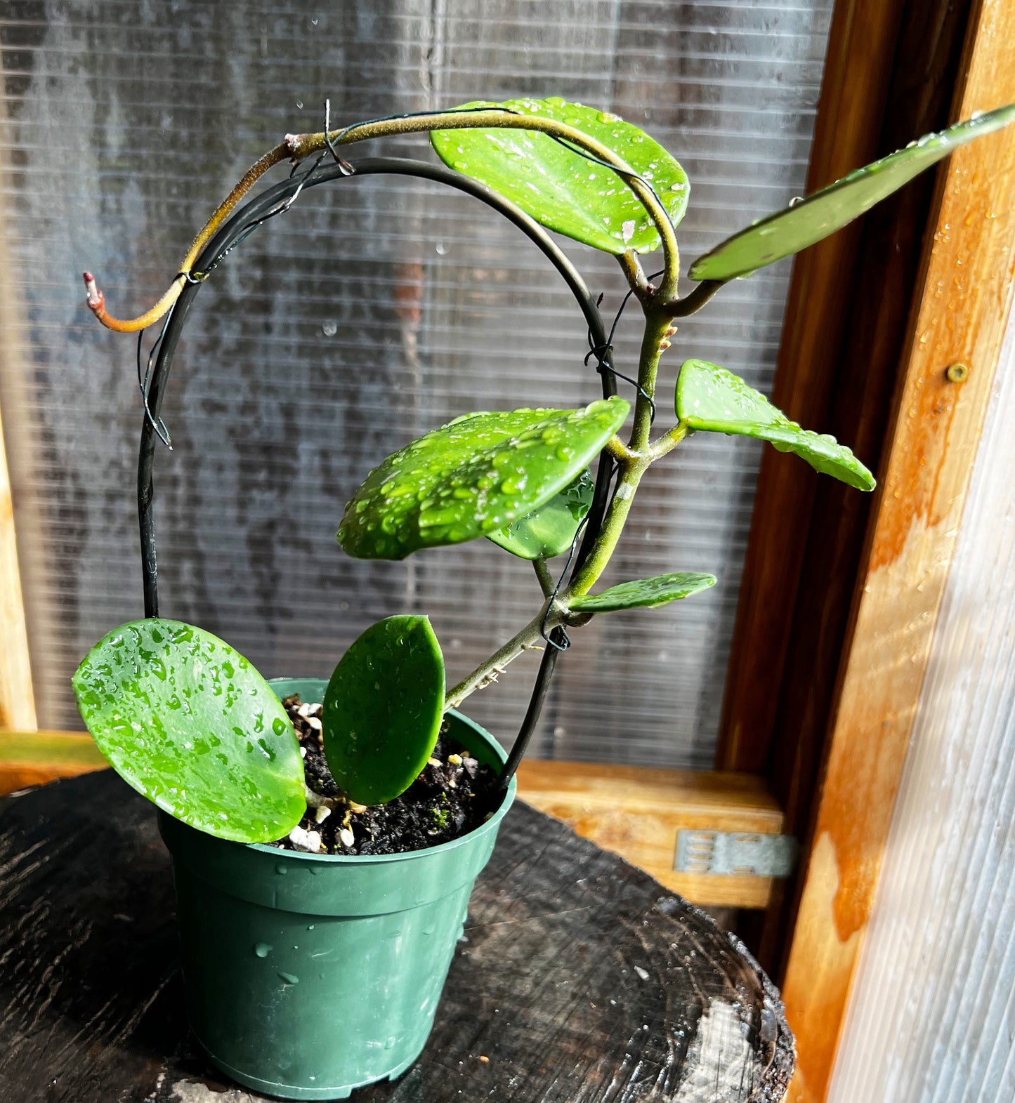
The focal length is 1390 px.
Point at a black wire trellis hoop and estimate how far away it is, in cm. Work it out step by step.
Location: (251, 223)
Endpoints: (208, 245), (591, 540)
Apparent size = sqrt((591 - 208)^2 + (540 - 245)^2) = 483 px
Actual size: about 15.7 cm
Distance from the camera = focal length * actual size / apparent size = 1390 * 15.7 / 483 = 45.2 cm
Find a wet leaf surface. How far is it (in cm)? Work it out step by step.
Location: (473, 478)
Endpoints: (338, 535), (628, 409)
Apparent size = sqrt((628 - 338)^2 + (535 - 409)^2) = 316 px
Actual size: about 8.6 cm
Distance from the camera = focal length * actual size / apparent size = 1390 * 8.6 / 316 = 37.8 cm
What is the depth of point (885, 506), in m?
0.617
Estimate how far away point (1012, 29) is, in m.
0.549
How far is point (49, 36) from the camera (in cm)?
61.7
